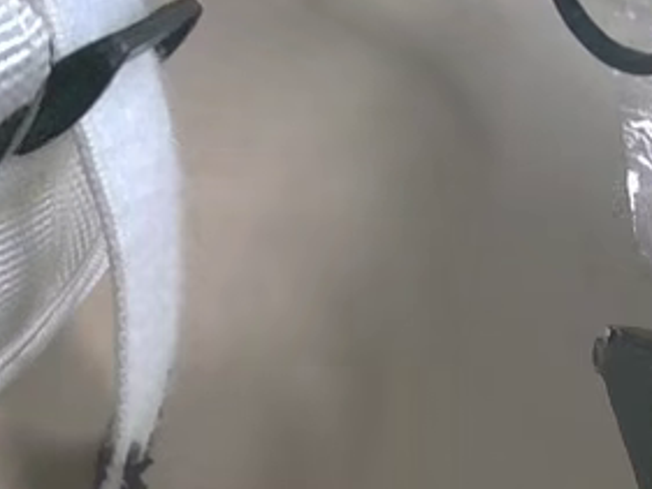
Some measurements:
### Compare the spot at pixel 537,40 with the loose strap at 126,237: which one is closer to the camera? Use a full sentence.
Weighing the spot at pixel 537,40 against the loose strap at 126,237 for camera distance, the nearer is the loose strap at 126,237.

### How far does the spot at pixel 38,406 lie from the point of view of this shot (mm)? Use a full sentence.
The spot at pixel 38,406 appears at a camera distance of 126 millimeters.

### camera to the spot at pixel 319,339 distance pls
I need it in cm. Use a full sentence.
The camera sees the spot at pixel 319,339 at a depth of 16.3 centimeters.

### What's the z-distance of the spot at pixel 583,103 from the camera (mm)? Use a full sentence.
Seen from the camera, the spot at pixel 583,103 lies at a depth of 272 millimeters.

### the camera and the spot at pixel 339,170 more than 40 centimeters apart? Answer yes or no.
No

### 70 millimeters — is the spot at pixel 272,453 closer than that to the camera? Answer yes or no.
No

